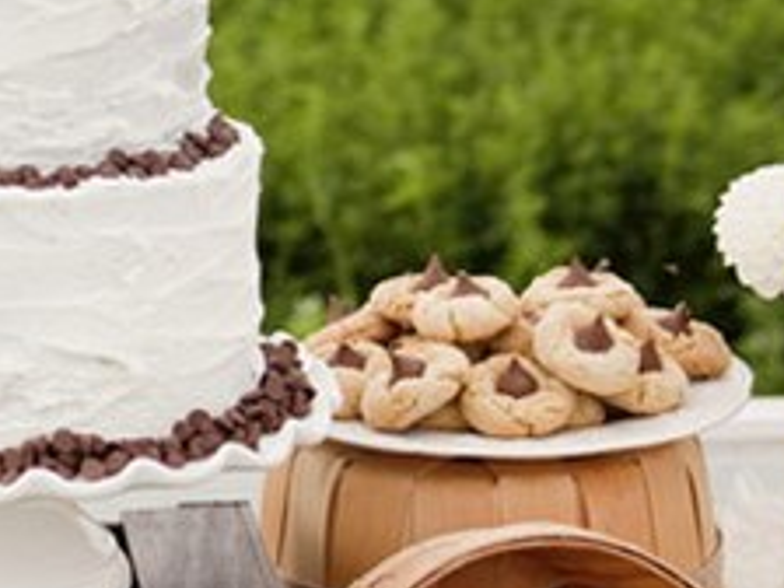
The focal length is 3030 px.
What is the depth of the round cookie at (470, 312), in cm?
324.6
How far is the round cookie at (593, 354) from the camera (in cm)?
316.8
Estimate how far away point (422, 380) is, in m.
3.15
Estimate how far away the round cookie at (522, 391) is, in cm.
314.5
